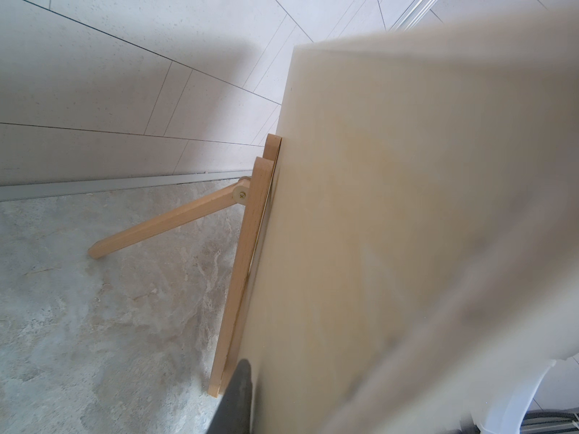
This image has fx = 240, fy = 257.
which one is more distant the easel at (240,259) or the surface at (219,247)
the surface at (219,247)
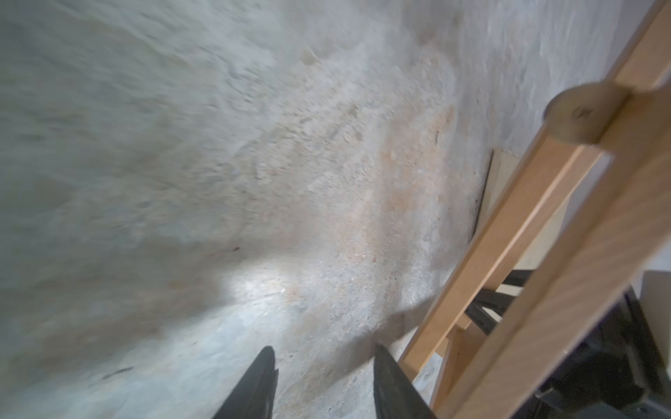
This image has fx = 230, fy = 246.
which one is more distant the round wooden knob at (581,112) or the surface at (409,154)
the surface at (409,154)
